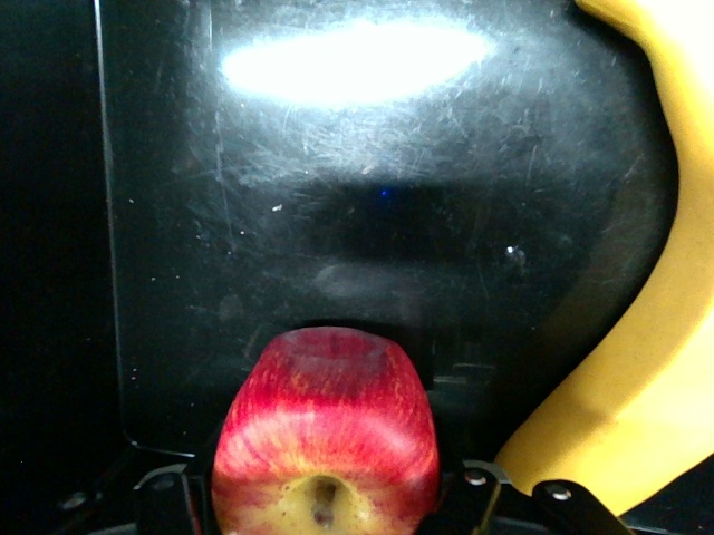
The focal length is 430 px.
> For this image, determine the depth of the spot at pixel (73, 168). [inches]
Roughly 5.8 in.
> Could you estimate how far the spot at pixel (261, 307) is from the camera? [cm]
Roughly 16.9 cm.
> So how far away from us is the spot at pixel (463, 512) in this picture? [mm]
Roughly 96 mm.
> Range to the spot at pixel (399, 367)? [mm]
Roughly 138 mm.
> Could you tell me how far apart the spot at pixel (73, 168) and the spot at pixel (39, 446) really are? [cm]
Roughly 9.9 cm.
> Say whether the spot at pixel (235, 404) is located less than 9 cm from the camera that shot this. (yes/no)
No.
